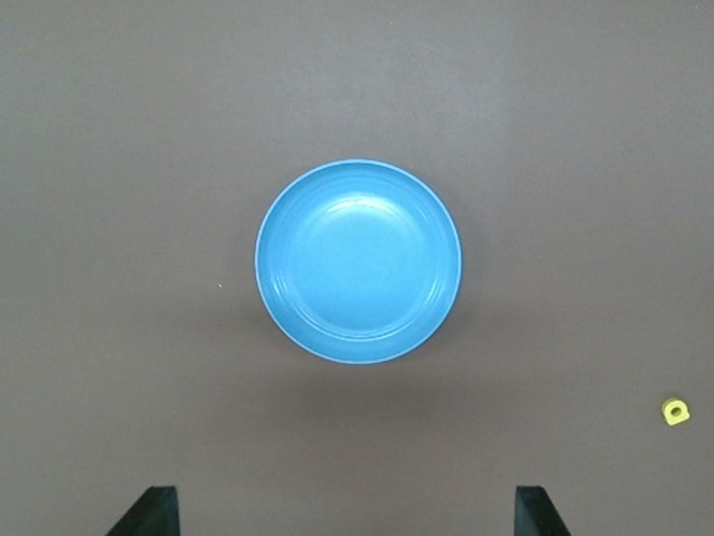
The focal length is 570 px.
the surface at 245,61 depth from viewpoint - 54.7 centimeters.
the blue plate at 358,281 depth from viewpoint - 56.5 centimeters.
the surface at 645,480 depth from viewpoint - 59.0 centimeters.
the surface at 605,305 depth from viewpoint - 56.5 centimeters.
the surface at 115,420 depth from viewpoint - 60.3 centimeters.
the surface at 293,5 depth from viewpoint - 53.9 centimeters.
